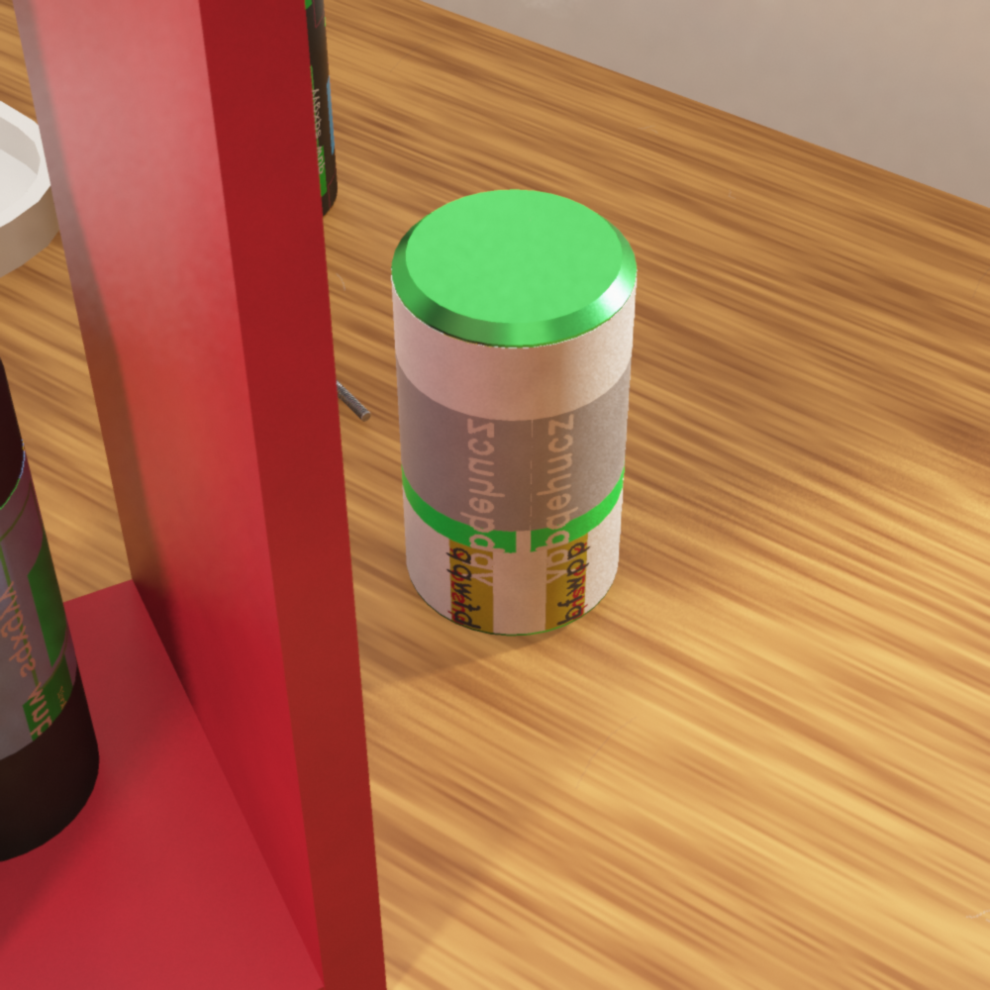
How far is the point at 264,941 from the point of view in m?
0.474

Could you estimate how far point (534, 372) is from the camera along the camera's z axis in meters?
0.488

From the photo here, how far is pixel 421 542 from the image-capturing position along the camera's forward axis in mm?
553

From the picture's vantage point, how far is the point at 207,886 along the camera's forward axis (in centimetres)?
48.5

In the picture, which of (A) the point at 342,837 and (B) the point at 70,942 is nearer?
(A) the point at 342,837

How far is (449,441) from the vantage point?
512mm

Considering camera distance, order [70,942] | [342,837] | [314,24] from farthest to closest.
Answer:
1. [314,24]
2. [70,942]
3. [342,837]

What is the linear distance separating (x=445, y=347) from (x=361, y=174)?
0.265 m

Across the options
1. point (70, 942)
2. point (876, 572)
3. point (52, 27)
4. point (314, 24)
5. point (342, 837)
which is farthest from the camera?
point (314, 24)

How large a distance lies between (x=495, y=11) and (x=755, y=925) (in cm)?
51.7

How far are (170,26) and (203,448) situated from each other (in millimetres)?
111

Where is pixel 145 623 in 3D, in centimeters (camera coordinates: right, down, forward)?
(-10.3, 3.8, 54.9)

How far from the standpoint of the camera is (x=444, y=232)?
50.8cm

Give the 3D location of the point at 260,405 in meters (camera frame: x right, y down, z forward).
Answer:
(-0.041, -0.016, 0.328)

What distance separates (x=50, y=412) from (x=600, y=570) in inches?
8.07

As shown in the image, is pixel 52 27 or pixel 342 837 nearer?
pixel 52 27

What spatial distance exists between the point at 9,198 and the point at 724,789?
0.373 m

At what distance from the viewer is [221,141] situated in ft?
0.947

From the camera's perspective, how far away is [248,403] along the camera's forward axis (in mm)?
327

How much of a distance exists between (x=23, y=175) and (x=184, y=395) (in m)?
0.382

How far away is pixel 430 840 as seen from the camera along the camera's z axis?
515 mm

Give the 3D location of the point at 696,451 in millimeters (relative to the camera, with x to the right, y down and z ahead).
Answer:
(67, -14, 624)
